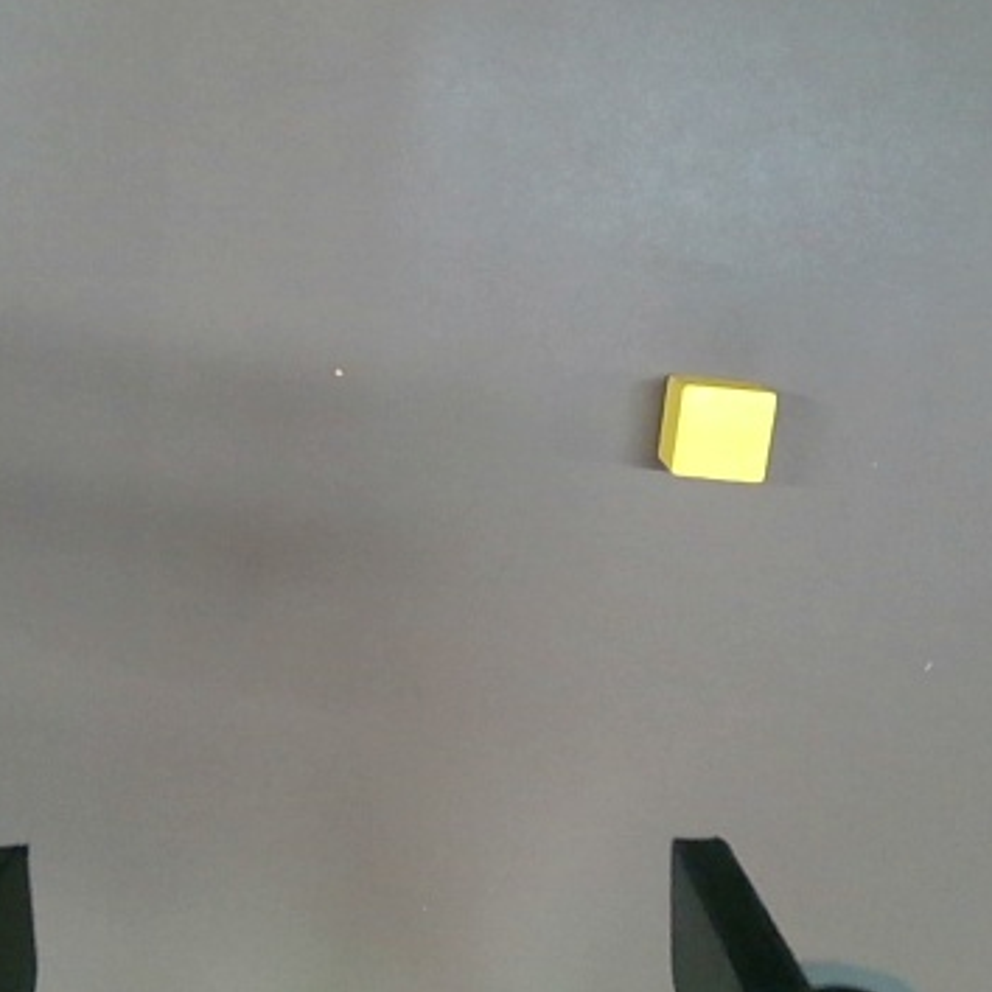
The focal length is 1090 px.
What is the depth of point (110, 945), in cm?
71.3
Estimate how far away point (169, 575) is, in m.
0.66
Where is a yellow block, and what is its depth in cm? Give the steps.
Pixel: (713, 421)
Opposite edges: (662, 423), (770, 436)
Apparent size = √((770 - 662)² + (436 - 423)²) = 109 px
True size ≈ 5.7 cm
Depth = focal length · true size / apparent size = 1090 · 5.7 / 109 = 57.0 cm
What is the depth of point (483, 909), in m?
0.69
